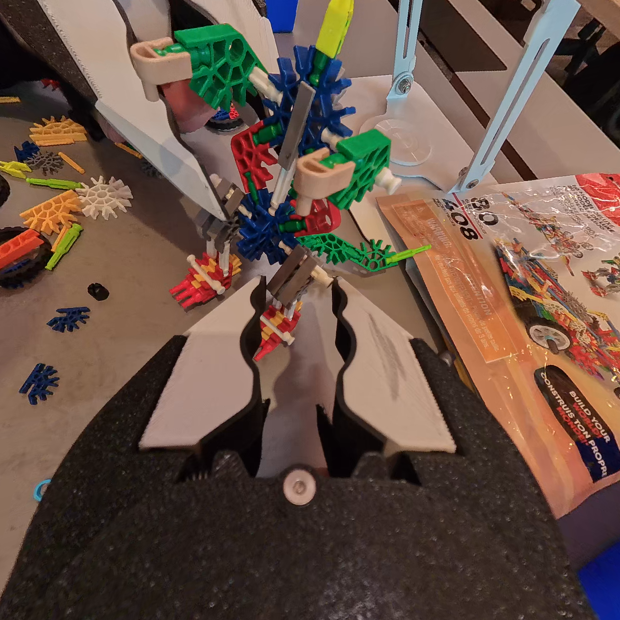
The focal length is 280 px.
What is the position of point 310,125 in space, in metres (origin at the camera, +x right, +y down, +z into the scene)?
(0.000, -0.065, 0.098)

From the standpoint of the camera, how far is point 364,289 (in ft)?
0.718

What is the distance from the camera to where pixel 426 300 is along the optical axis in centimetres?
21.6

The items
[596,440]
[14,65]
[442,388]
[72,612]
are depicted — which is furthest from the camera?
[14,65]

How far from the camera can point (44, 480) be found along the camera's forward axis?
0.459ft

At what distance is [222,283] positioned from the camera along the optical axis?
18.0 cm

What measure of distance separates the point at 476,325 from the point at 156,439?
20.3 cm

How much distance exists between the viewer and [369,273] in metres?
0.225

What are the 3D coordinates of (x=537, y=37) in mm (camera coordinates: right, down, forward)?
(116, -139, 145)

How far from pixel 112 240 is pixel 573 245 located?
1.301ft

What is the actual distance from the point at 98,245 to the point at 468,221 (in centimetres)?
30.2

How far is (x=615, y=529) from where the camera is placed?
0.181 m

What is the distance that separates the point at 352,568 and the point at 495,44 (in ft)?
2.064

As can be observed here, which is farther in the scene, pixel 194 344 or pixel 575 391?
pixel 575 391

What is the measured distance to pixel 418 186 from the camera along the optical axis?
0.883 feet

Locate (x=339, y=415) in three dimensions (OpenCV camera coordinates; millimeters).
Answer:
(8, 28, 75)

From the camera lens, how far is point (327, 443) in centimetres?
17.1

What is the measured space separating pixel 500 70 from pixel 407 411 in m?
0.532

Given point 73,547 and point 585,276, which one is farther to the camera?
point 585,276

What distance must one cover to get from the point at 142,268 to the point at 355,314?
6.48 inches

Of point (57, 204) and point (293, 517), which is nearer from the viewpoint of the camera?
point (293, 517)

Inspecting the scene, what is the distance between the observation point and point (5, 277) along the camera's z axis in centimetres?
16.5

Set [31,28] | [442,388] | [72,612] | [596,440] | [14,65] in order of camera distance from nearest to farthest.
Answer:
[72,612] < [442,388] < [31,28] < [596,440] < [14,65]
